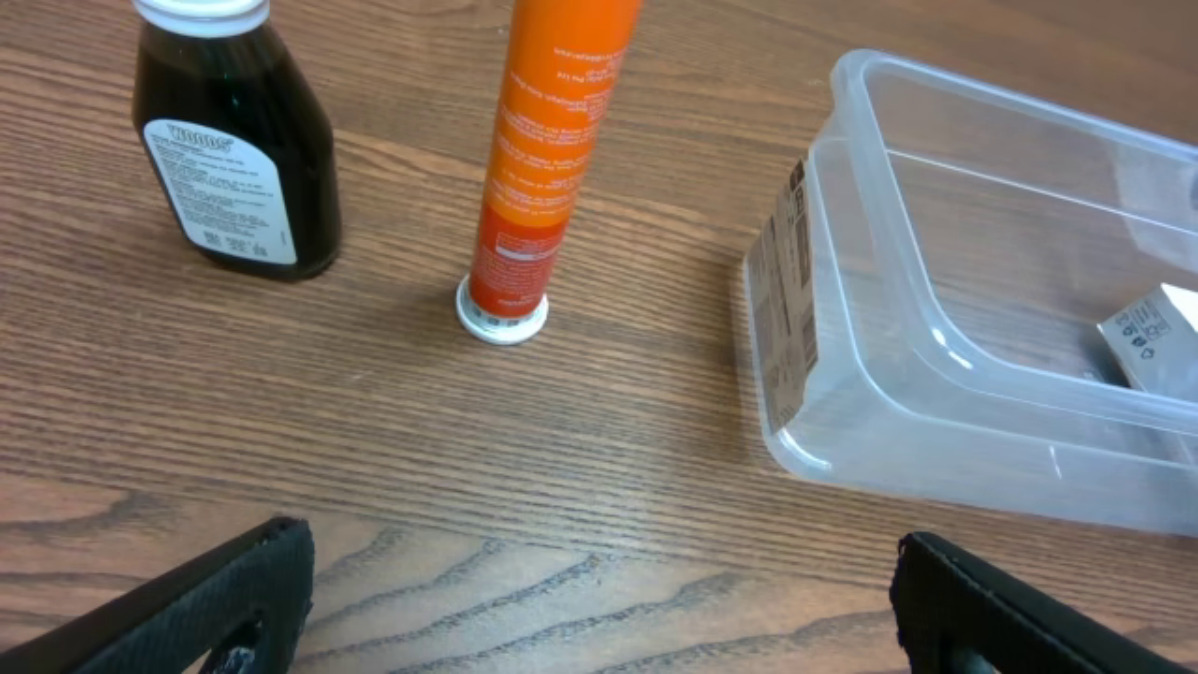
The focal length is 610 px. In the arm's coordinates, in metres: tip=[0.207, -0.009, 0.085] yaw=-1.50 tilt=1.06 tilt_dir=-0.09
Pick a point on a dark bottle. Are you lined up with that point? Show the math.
Dark bottle: at (231, 122)
Where the gripper would land if lowered straight down: (502, 635)
Gap right in the image ≈ -0.092 m
Gap up in the image ≈ 0.109 m
Image right, in the arm's axes = (cos(yaw), sin(yaw)) = (cos(-1.50), sin(-1.50)) = (0.071, -0.997)
Image up, in the arm's axes = (-sin(yaw), cos(yaw)) = (0.997, 0.071)
Move = gap right * image right + gap up * image up = -0.092 * (0.071, -0.997) + 0.109 * (0.997, 0.071) = (0.102, 0.099) m
Goal = tip + move = (0.207, -0.009) + (0.102, 0.099) = (0.309, 0.090) m
Length of the move = sqrt(0.102^2 + 0.099^2) = 0.142 m
Lined up (within 0.02 m)? 0.142 >= 0.02, so no
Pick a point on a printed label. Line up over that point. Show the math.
Printed label: at (218, 171)
Where the gripper would land if lowered straight down: (502, 635)
Gap right in the image ≈ -0.098 m
Gap up in the image ≈ 0.108 m
Image right, in the arm's axes = (cos(yaw), sin(yaw)) = (cos(-1.50), sin(-1.50)) = (0.071, -0.997)
Image up, in the arm's axes = (-sin(yaw), cos(yaw)) = (0.997, 0.071)
Move = gap right * image right + gap up * image up = -0.098 * (0.071, -0.997) + 0.108 * (0.997, 0.071) = (0.101, 0.105) m
Goal = tip + move = (0.207, -0.009) + (0.101, 0.105) = (0.308, 0.096) m
Length of the move = sqrt(0.101^2 + 0.105^2) = 0.146 m
Lined up before moving (within 0.02 m)? 0.146 >= 0.02, so no
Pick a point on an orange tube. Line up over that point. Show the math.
Orange tube: at (571, 34)
Where the gripper would land if lowered straight down: (502, 635)
Gap right in the image ≈ -0.012 m (as if seen from straight overhead; perspective puts the point's pixel right of the landing spot)
Gap up in the image ≈ 0.100 m
Image right, in the arm's axes = (cos(yaw), sin(yaw)) = (cos(-1.50), sin(-1.50)) = (0.071, -0.997)
Image up, in the arm's axes = (-sin(yaw), cos(yaw)) = (0.997, 0.071)
Move = gap right * image right + gap up * image up = -0.012 * (0.071, -0.997) + 0.100 * (0.997, 0.071) = (0.099, 0.019) m
Goal = tip + move = (0.207, -0.009) + (0.099, 0.019) = (0.306, 0.010) m
Length of the move = sqrt(0.099^2 + 0.019^2) = 0.101 m
Lined up before moving (within 0.02 m)? 0.101 >= 0.02, so no
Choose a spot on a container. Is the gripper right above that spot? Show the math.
Container: at (1004, 216)
Where the gripper would land if lowered straight down: (502, 635)
Gap right in the image ≈ 0.197 m
Gap up in the image ≈ 0.167 m
Image right, in the arm's axes = (cos(yaw), sin(yaw)) = (cos(-1.50), sin(-1.50)) = (0.071, -0.997)
Image up, in the arm's axes = (-sin(yaw), cos(yaw)) = (0.997, 0.071)
Move = gap right * image right + gap up * image up = 0.197 * (0.071, -0.997) + 0.167 * (0.997, 0.071) = (0.180, -0.185) m
Goal = tip + move = (0.207, -0.009) + (0.180, -0.185) = (0.387, -0.194) m
Length of the move = sqrt(0.180^2 + (-0.185)^2) = 0.258 m
Lined up (within 0.02 m)? 0.258 >= 0.02, so no
